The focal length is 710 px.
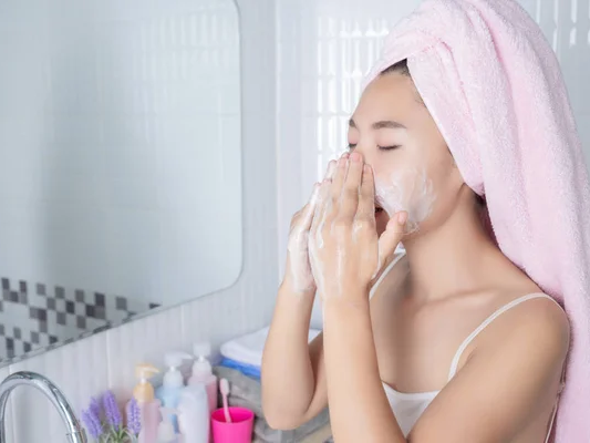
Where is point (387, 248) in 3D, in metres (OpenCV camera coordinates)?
(0.11, 0.03, 0.88)

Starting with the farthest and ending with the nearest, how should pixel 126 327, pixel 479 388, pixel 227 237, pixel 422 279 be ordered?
pixel 227 237 > pixel 126 327 > pixel 422 279 > pixel 479 388

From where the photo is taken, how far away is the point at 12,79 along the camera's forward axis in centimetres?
114

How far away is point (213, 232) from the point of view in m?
1.66

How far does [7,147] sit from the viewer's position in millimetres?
1135

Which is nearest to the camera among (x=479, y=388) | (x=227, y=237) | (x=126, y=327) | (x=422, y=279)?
(x=479, y=388)

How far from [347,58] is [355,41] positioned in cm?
4

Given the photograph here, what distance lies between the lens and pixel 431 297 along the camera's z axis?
1063mm

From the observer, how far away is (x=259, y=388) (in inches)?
58.9

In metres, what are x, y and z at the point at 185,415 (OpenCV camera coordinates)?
(-0.21, 0.38, 1.39)

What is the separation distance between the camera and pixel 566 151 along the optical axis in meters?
0.91

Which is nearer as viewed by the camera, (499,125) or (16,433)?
(499,125)

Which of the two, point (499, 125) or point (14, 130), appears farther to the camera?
point (14, 130)

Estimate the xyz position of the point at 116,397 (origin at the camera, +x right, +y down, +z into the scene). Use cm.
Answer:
(-34, 33, 135)

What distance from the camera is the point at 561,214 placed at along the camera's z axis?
0.92 meters

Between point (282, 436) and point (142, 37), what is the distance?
2.80 feet

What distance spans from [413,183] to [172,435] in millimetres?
714

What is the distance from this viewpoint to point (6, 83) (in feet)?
3.70

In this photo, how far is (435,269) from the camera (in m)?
1.05

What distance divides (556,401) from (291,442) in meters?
0.64

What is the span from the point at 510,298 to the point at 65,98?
81 centimetres

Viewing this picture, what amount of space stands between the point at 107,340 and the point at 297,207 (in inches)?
26.0

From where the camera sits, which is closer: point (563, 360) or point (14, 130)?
point (563, 360)
